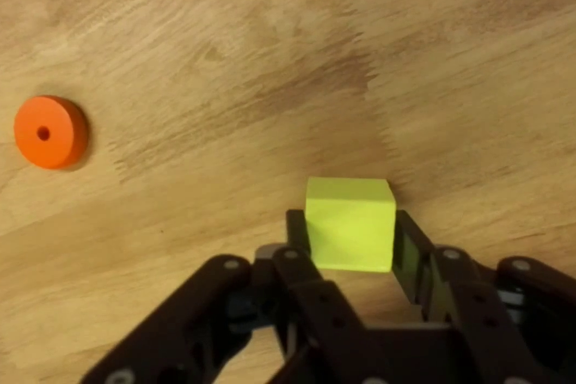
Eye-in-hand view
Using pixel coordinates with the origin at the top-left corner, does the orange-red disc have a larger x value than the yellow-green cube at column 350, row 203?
no
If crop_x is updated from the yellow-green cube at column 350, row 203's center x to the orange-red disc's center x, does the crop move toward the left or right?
left
